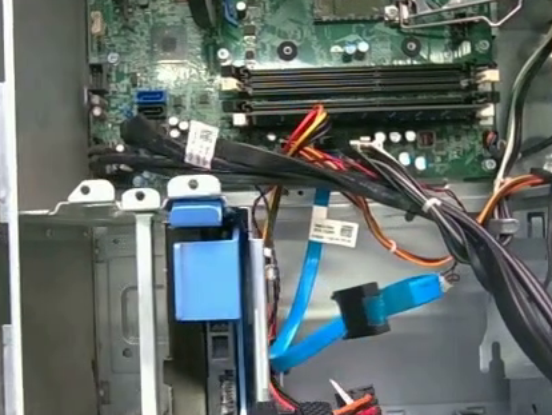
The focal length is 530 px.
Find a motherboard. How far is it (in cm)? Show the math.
Pixel: (244, 11)
Edges: (88, 38), (492, 38)
Span in pixels = 492 - 88 = 404 px
True span ≈ 24.4 cm
Distance = focal length · true span / span in pixels = 530 · 24.4 / 404 = 32.0 cm
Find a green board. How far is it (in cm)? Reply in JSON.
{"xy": [152, 47], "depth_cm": 31.8}
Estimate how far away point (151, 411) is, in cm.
17.7
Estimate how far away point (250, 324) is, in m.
0.187
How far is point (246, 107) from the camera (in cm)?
30.4
